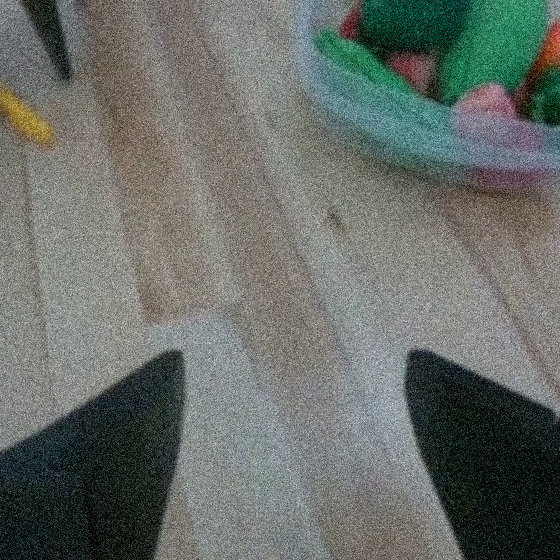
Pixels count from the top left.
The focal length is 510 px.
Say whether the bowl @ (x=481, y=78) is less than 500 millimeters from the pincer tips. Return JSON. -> {"answer": true}
